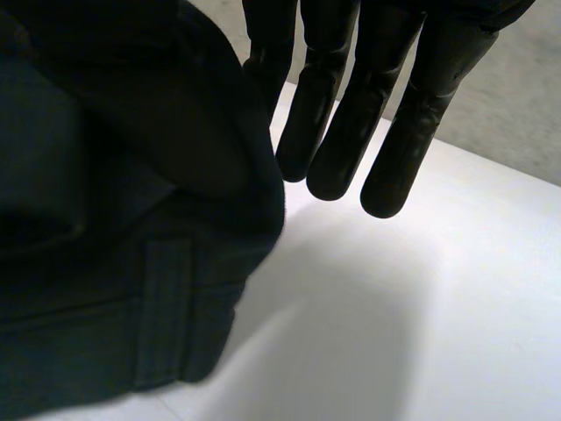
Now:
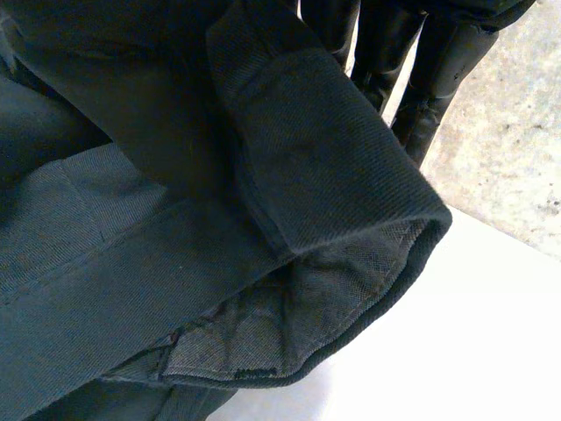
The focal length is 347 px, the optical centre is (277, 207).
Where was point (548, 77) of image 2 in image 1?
out of view
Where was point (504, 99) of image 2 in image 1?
out of view
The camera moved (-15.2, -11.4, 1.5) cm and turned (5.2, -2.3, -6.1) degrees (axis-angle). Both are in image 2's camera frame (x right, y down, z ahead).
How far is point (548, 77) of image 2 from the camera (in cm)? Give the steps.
Same point in image 1: out of view, so can't triangulate
Estimated depth ≈ 49.2 cm
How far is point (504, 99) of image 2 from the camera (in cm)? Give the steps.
Same point in image 1: out of view, so can't triangulate
Estimated depth ≈ 52.8 cm
